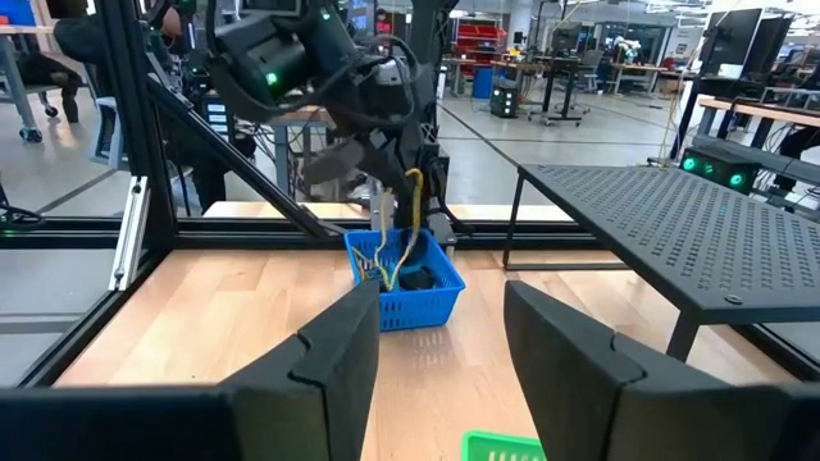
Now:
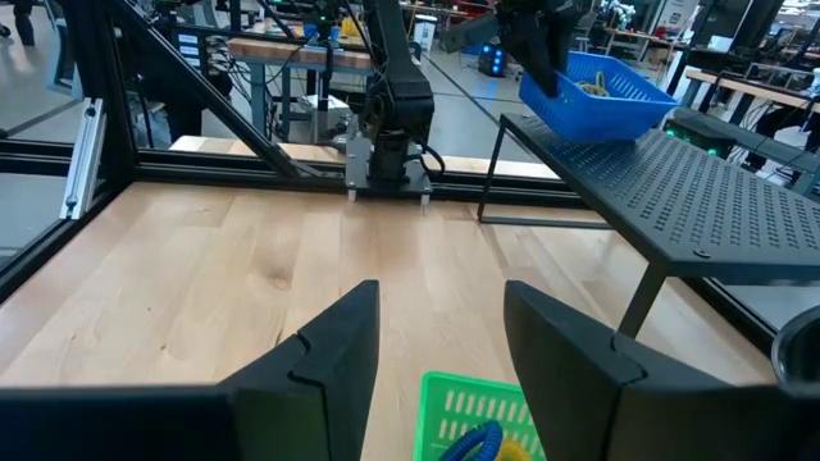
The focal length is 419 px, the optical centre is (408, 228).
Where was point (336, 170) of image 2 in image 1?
[362, 227]
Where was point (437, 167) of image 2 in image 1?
[460, 217]
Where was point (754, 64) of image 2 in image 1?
[768, 88]
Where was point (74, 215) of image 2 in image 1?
[122, 286]
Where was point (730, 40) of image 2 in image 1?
[740, 67]
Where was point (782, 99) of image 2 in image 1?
[803, 120]
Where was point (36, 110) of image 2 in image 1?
[78, 181]
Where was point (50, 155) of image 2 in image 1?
[97, 230]
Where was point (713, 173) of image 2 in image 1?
[736, 211]
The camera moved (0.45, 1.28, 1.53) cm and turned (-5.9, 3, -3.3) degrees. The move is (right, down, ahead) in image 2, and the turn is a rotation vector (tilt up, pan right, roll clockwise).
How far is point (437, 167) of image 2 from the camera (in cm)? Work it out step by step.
Match in image 1: (460, 217)
Lens distortion: small
Corrected for the turn = (460, 217) rotated by (5.9, -3, 3.3) degrees = (440, 176)
Shift in y = 176 - 167 = 9 px, too small to triangulate
Estimated depth ≈ 70.2 cm
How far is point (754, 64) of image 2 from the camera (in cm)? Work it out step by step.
Match in image 1: (768, 88)
Lens distortion: small
Corrected for the turn = (768, 88) rotated by (5.9, -3, 3.3) degrees = (752, 66)
Shift in x = 752 - 754 = -2 px, too small to triangulate
Estimated depth ≈ 288.2 cm
